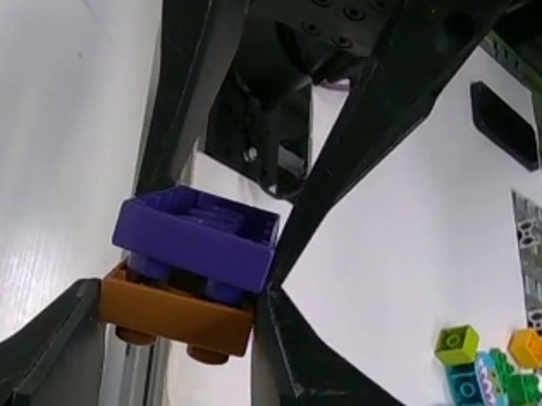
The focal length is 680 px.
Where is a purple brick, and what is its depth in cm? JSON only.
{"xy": [181, 227], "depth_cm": 13.5}
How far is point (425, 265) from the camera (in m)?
0.686
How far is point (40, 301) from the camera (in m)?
0.404
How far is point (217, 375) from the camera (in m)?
0.466
